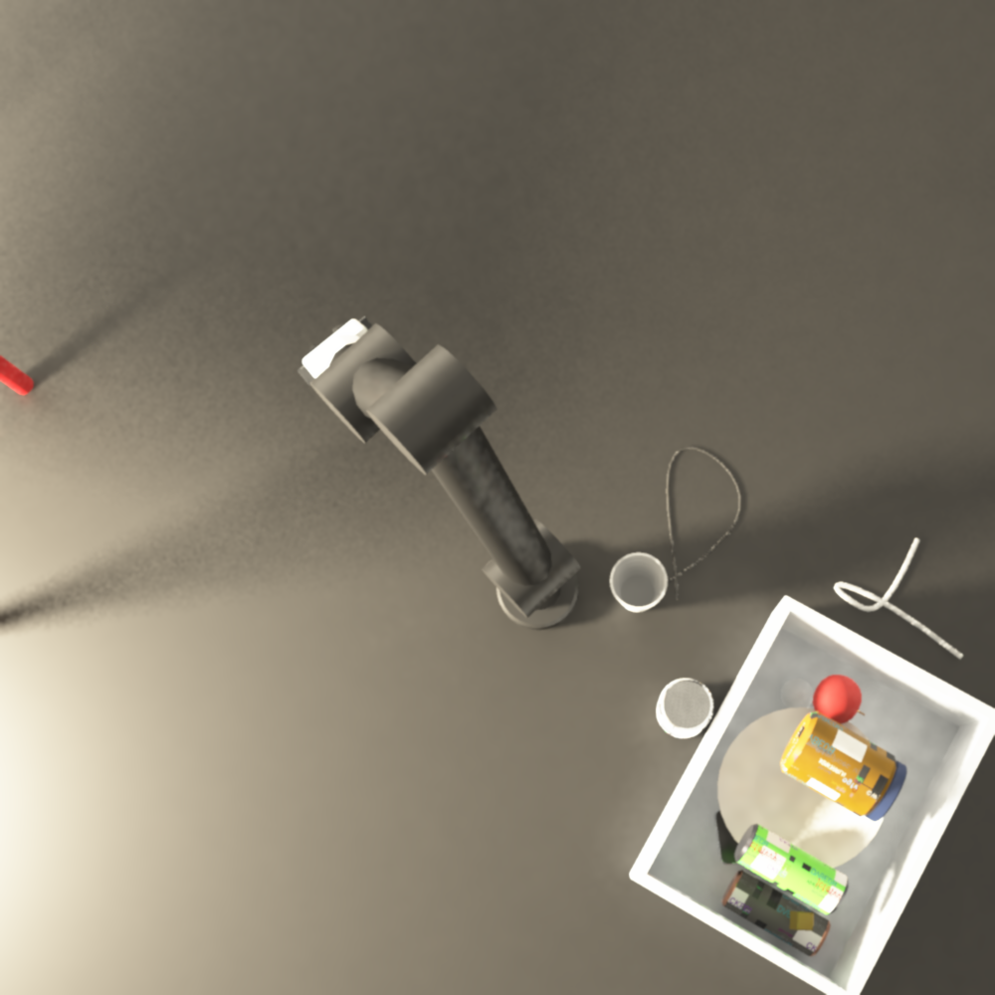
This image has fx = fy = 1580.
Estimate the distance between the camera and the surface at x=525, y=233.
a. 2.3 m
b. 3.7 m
a. 2.3 m
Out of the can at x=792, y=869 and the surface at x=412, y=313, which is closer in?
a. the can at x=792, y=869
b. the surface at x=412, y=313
a. the can at x=792, y=869
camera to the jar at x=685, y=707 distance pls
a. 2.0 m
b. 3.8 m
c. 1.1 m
a. 2.0 m
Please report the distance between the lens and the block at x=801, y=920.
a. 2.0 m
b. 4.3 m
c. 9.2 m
a. 2.0 m
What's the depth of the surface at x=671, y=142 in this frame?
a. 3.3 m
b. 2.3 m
b. 2.3 m
